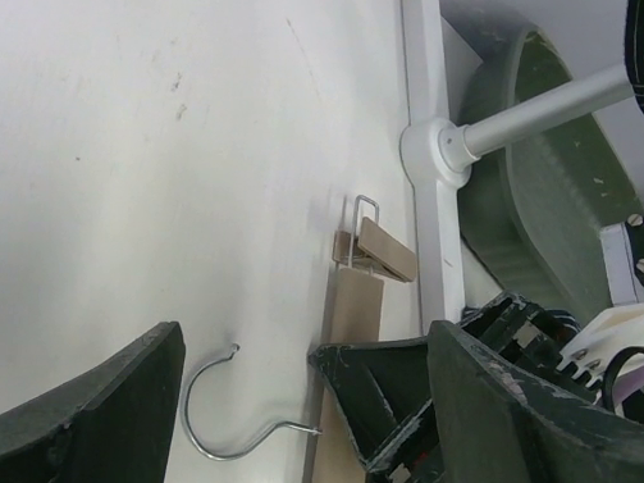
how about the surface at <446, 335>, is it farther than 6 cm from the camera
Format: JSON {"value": true}
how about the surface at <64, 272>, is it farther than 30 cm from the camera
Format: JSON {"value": false}
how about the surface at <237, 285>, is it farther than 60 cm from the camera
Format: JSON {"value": false}
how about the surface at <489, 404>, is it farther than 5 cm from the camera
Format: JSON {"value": true}
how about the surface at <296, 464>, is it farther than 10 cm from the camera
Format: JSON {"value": true}
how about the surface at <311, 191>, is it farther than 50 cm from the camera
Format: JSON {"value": false}
